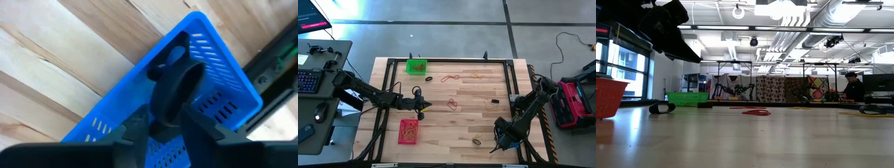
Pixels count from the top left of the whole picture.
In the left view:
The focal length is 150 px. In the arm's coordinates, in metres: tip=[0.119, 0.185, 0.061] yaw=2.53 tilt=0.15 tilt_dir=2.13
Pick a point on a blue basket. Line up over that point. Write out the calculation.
Blue basket: pixel (140, 89)
Where the gripper would land: (160, 96)
Error right in the picture ~ -0.014 m
Error up in the picture ~ -0.015 m (as if seen from straight overhead; perspective puts the point's pixel above the landing spot)
Picture right, in the arm's axes = (cos(yaw), sin(yaw)) = (cos(2.53), sin(2.53)) = (-0.819, 0.574)
Picture up, in the arm's axes = (-sin(yaw), cos(yaw)) = (-0.574, -0.819)
Move = error right * picture right + error up * picture up = -0.014 * (-0.819, 0.574) + (-0.015) * (-0.574, -0.819) = (0.020, 0.004) m
Target = tip + move = (0.119, 0.185) + (0.020, 0.004) = (0.139, 0.189) m
Distance to move = sqrt(0.020**2 + 0.004**2) = 0.02040 m
Already lined up (within 0.02 m)? 0.02040 >= 0.02, so no
